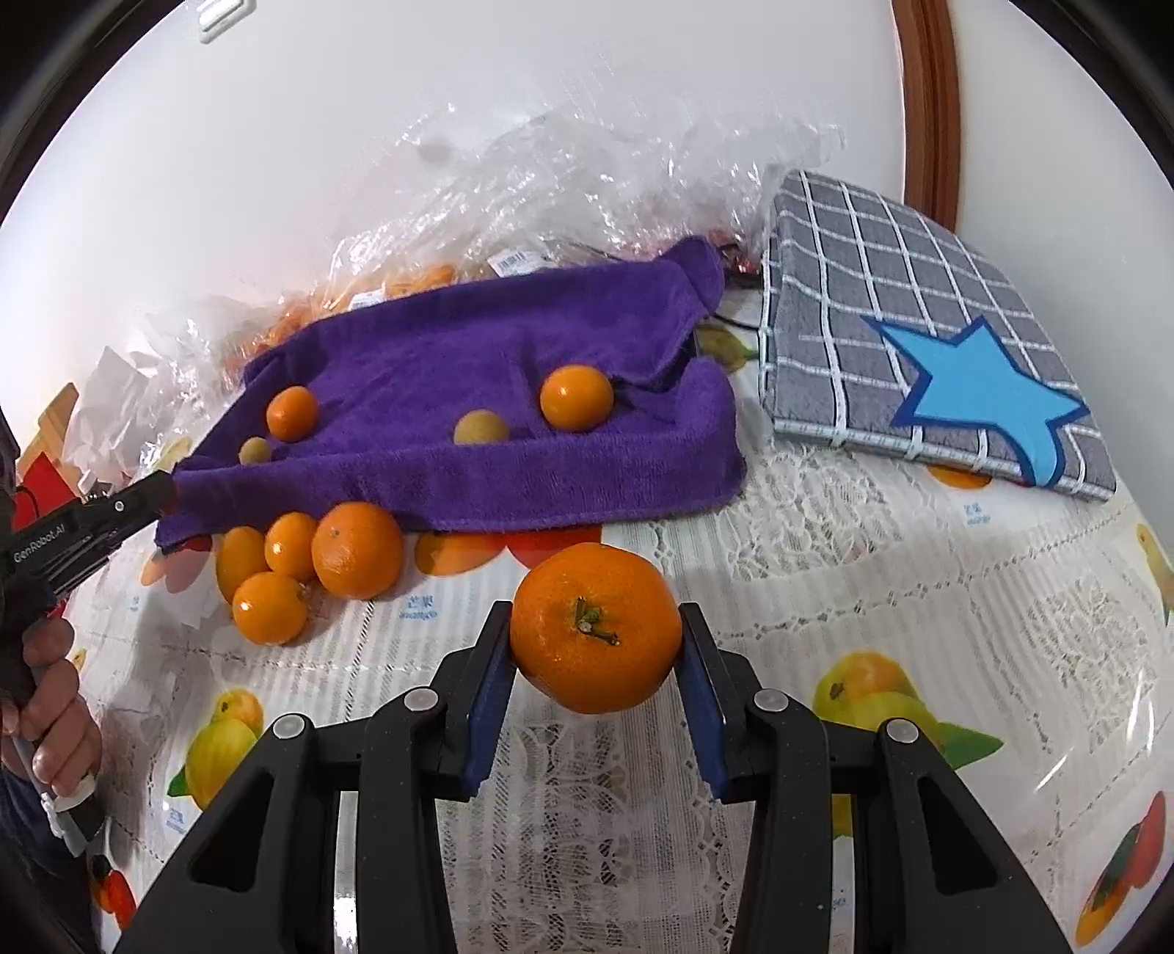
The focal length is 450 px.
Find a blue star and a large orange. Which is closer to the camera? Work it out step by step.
Blue star: pixel (968, 382), depth ≈ 18.4 cm
Large orange: pixel (596, 621), depth ≈ 9.5 cm
Comparison: 9.5 < 18.4
Answer: large orange
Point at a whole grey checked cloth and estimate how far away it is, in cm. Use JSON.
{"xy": [853, 266], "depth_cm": 25.7}
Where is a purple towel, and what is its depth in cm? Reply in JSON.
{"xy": [393, 372], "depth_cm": 29.8}
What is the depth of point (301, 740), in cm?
6.0
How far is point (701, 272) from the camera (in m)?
0.29
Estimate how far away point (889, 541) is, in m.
0.15
